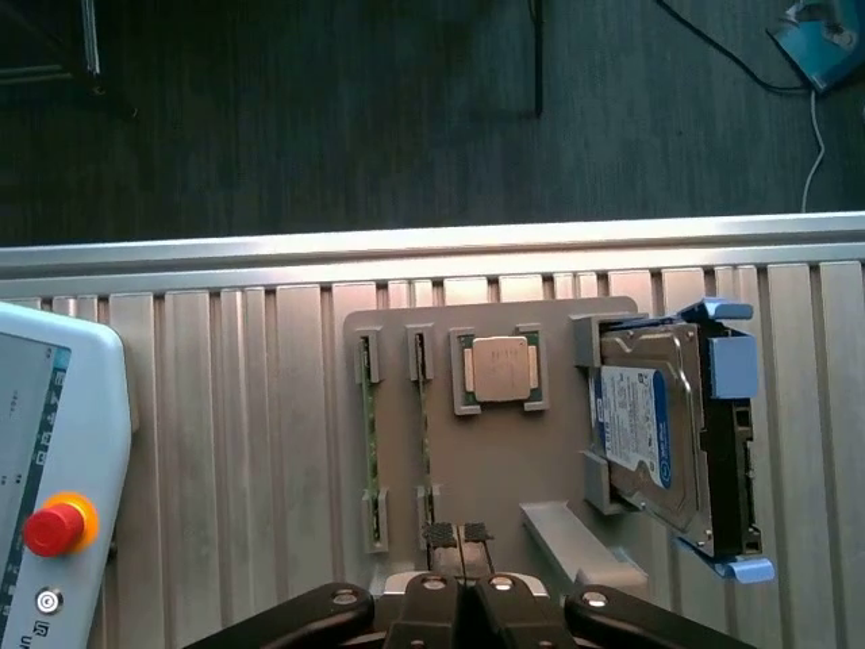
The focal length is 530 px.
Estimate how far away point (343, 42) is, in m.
1.263
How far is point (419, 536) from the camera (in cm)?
35.9
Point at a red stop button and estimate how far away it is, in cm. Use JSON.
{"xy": [52, 530], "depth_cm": 31.1}
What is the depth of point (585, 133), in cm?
127.7
